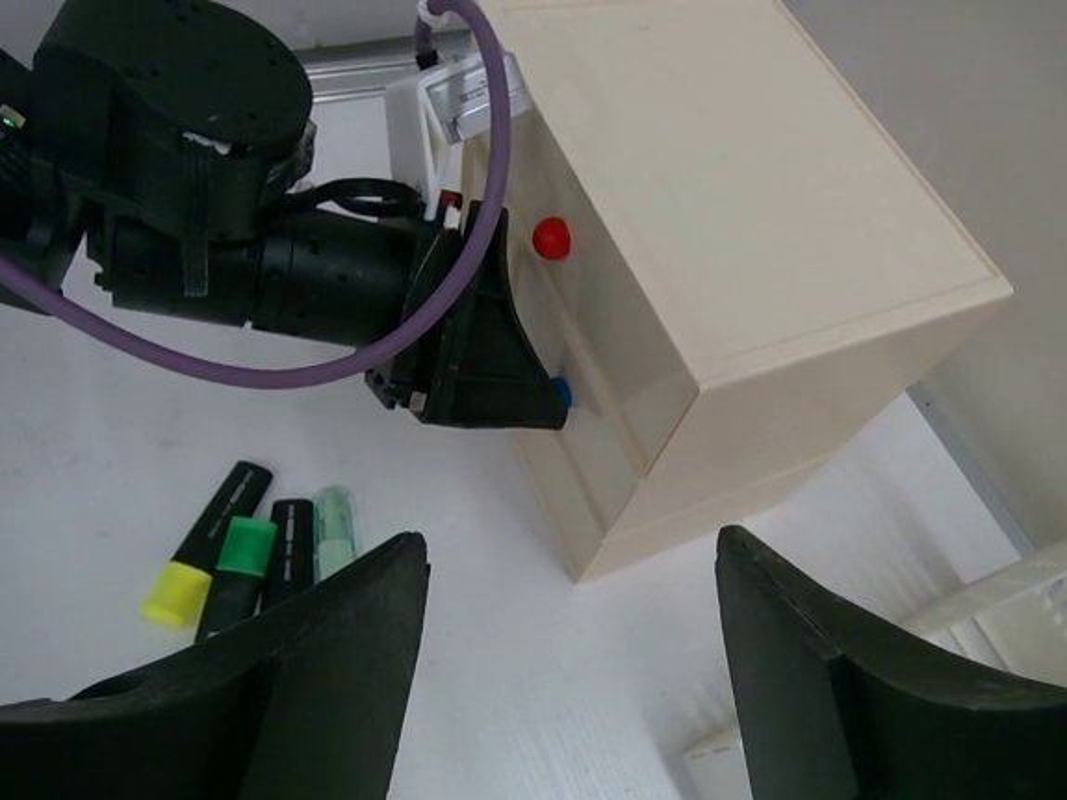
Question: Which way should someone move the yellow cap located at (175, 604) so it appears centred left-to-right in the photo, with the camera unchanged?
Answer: Right.

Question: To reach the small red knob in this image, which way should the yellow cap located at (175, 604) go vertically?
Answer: Up.

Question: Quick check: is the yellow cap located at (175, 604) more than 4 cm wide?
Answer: No.

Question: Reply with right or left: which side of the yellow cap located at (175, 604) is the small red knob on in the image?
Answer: Right.

